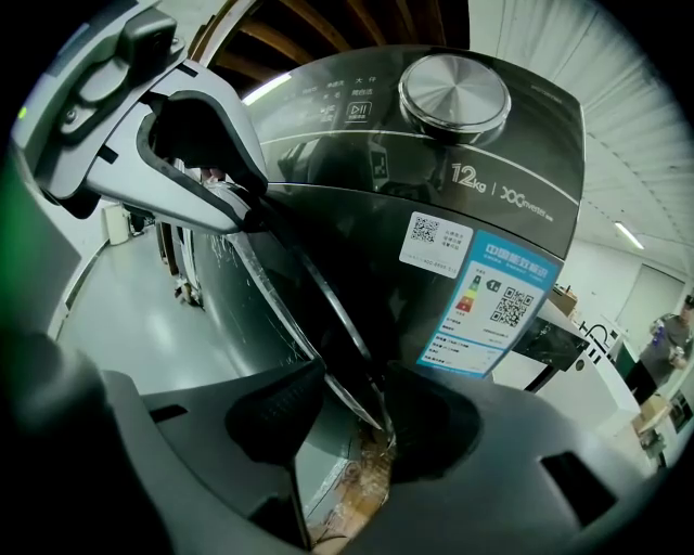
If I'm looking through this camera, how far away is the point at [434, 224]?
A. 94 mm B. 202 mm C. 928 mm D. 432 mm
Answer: A.
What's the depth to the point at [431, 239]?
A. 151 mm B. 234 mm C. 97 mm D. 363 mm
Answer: C.
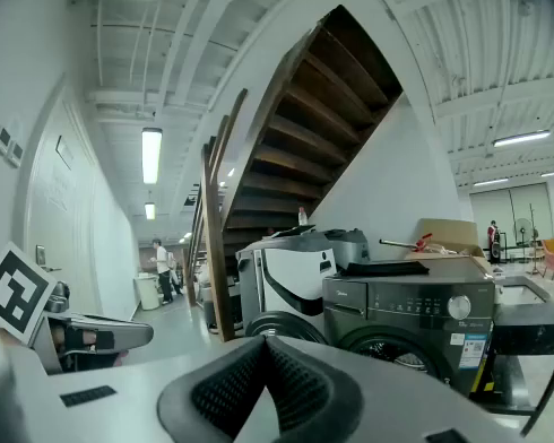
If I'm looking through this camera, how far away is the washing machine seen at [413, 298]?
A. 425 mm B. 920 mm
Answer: A.
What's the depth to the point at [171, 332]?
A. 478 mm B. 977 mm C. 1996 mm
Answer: C.
